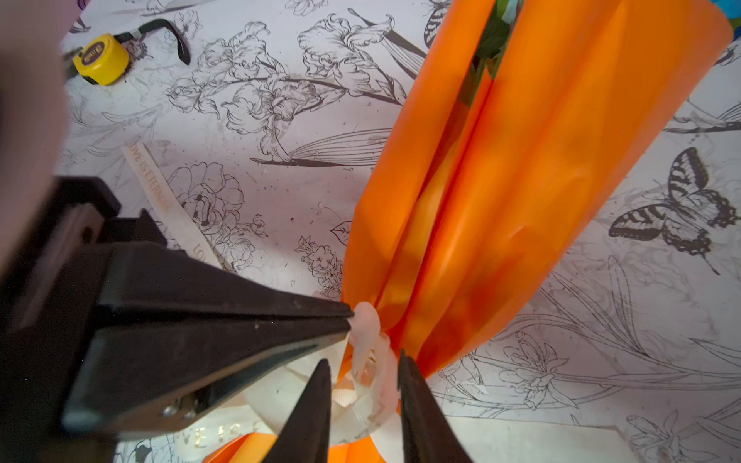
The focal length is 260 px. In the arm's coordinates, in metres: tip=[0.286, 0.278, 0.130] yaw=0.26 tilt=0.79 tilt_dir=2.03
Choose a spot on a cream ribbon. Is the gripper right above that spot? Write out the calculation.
Cream ribbon: at (366, 328)
Spot straight below the gripper: (371, 362)
Offset right in the image ≈ -0.003 m
Offset up in the image ≈ 0.013 m
Image right, in the arm's axes = (cos(yaw), sin(yaw)) = (cos(0.26), sin(0.26)) = (0.966, 0.257)
Image up, in the arm's axes = (-sin(yaw), cos(yaw)) = (-0.257, 0.966)
Move = offset right × image right + offset up × image up = -0.003 × (0.966, 0.257) + 0.013 × (-0.257, 0.966) = (-0.006, 0.012) m
New position = tip + move = (0.286, 0.278) + (-0.006, 0.012) = (0.280, 0.290) m
Length of the move = √((-0.006)² + 0.012²) = 0.013 m
Lined up (within 0.02 m)? 0.013 < 0.02, so yes
